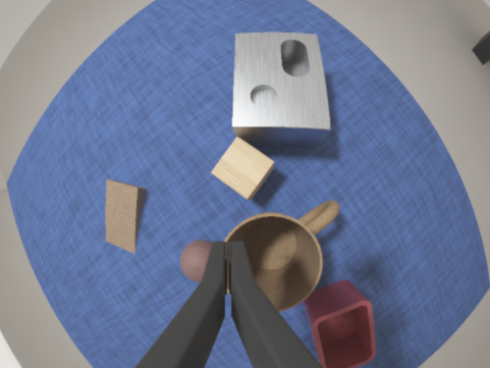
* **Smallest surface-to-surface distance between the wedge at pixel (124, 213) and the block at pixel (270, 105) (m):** 0.12 metres
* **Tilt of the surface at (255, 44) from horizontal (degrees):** 0°
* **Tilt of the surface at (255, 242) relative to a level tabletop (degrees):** 0°
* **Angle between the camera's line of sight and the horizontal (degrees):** 82°
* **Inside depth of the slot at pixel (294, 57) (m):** 0.03 metres
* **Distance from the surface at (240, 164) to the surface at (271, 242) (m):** 0.09 metres
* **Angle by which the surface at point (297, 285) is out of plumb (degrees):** 2°
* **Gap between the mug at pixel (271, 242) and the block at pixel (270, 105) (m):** 0.05 metres
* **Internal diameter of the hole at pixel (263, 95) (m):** 0.02 metres
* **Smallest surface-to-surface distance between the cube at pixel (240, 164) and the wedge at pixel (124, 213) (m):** 0.09 metres
